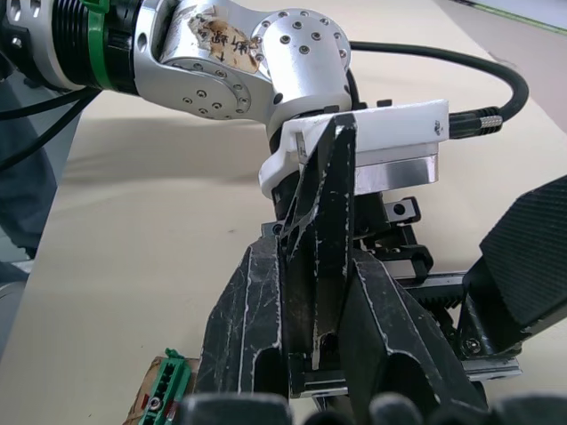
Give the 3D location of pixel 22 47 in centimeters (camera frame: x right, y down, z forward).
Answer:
(-13.3, -8.4, 17.8)

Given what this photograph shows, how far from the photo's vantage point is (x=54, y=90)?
0.211m

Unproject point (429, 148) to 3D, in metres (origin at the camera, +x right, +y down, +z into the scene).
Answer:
(0.042, -0.019, 0.101)

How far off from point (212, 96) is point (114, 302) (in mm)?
124

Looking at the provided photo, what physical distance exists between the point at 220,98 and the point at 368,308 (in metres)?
0.160

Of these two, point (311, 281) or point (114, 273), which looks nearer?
point (311, 281)

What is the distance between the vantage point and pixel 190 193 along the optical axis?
236mm

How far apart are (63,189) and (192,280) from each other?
118 millimetres

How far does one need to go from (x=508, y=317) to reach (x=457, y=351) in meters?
0.023

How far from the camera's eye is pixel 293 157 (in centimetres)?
15.4

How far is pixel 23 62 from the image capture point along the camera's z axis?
0.608ft

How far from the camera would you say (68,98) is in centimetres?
22.1

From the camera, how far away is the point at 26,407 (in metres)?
0.158

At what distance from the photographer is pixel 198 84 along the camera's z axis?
187 mm

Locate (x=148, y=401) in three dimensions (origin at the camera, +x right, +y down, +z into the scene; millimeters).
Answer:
(-56, 78, 145)

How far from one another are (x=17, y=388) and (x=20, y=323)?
32 mm

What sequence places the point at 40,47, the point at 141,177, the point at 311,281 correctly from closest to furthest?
the point at 311,281 < the point at 40,47 < the point at 141,177

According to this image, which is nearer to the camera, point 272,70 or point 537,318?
point 537,318

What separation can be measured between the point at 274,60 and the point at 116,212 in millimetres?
137

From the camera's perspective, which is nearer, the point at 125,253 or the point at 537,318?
the point at 537,318

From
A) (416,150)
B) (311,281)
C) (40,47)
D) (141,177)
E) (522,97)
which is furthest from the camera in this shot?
(141,177)

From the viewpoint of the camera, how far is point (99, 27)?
0.576 feet

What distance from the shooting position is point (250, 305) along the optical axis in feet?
0.213
